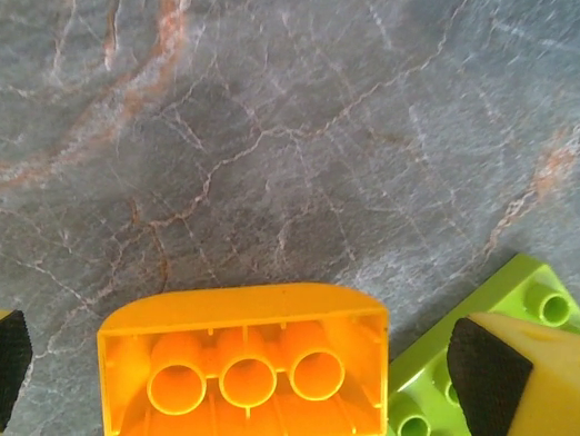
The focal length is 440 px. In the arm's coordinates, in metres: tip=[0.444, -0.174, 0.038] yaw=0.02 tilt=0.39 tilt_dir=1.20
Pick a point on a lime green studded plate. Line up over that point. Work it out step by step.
Lime green studded plate: pixel (535, 297)
Spot straight below the gripper: (238, 326)
Error right in the picture ≈ 0.081 m
Error up in the picture ≈ -0.003 m
Picture right, in the arm's axes = (cos(yaw), sin(yaw)) = (cos(0.02), sin(0.02)) = (1.000, 0.020)
Picture up, in the arm's axes = (-sin(yaw), cos(yaw)) = (-0.020, 1.000)
Move = error right × picture right + error up × picture up = 0.081 × (1.000, 0.020) + (-0.003) × (-0.020, 1.000) = (0.081, -0.001) m
New position = tip + move = (0.444, -0.174) + (0.081, -0.001) = (0.525, -0.175) m
Distance to move = √(0.081² + (-0.001)²) = 0.081 m
Lined up already (within 0.02 m)? 0.081 ≥ 0.02, so no
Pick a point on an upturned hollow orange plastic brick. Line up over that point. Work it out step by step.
Upturned hollow orange plastic brick: pixel (242, 364)
Spot straight below the gripper: (238, 326)
Error right in the picture ≈ 0.002 m
Error up in the picture ≈ -0.010 m
Picture right, in the arm's axes = (cos(yaw), sin(yaw)) = (cos(0.02), sin(0.02)) = (1.000, 0.020)
Picture up, in the arm's axes = (-sin(yaw), cos(yaw)) = (-0.020, 1.000)
Move = error right × picture right + error up × picture up = 0.002 × (1.000, 0.020) + (-0.010) × (-0.020, 1.000) = (0.002, -0.010) m
New position = tip + move = (0.444, -0.174) + (0.002, -0.010) = (0.446, -0.184) m
Distance to move = √(0.002² + (-0.010)²) = 0.010 m
Lined up already (within 0.02 m)? 0.010 < 0.02, so yes
